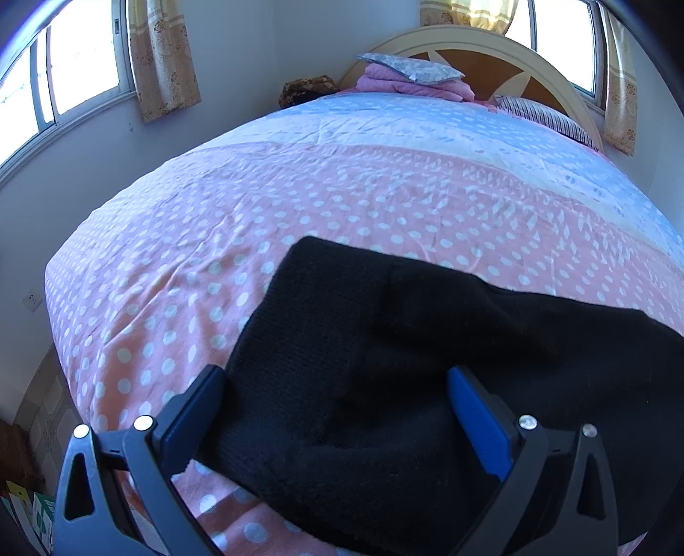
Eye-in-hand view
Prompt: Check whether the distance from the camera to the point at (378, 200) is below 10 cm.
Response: No

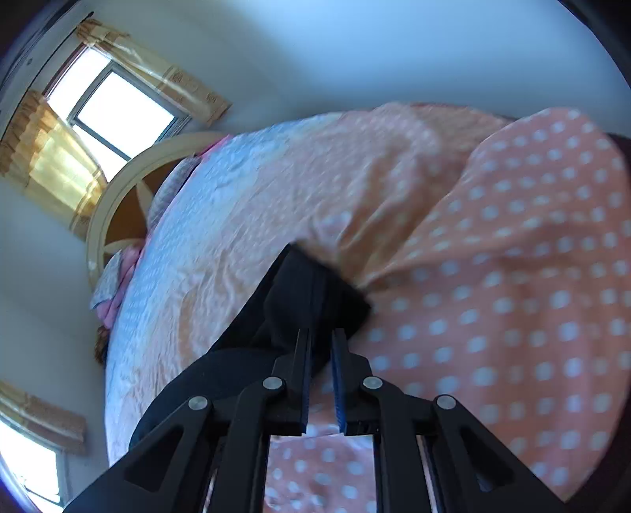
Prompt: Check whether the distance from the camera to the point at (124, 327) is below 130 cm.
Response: Yes

